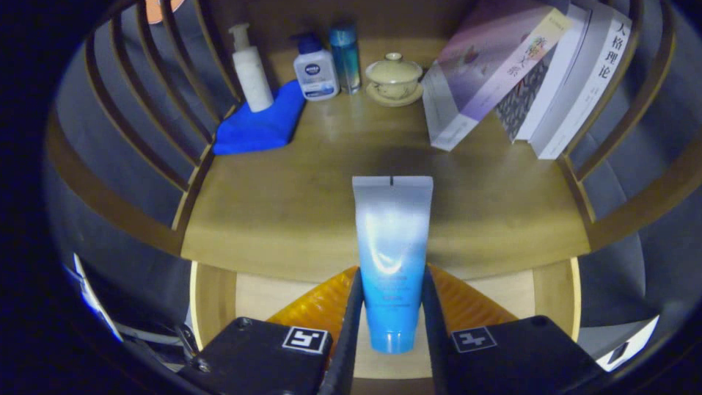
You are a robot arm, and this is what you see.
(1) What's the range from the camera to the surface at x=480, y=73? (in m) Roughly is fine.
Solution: 0.18
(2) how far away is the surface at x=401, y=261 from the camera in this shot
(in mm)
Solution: 116
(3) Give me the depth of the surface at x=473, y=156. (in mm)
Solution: 260
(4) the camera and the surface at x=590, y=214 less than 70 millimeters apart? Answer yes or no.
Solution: no
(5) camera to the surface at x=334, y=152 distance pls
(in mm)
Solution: 300
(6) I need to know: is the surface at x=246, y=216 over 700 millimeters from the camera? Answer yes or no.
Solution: no
